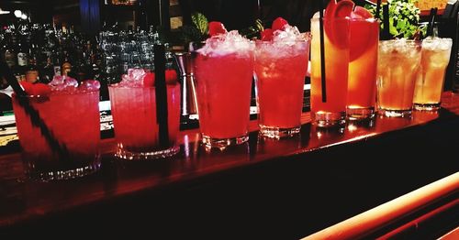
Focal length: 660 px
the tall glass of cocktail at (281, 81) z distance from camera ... 85.6 centimeters
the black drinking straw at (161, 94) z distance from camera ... 74.2 centimeters
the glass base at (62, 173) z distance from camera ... 71.2 centimeters
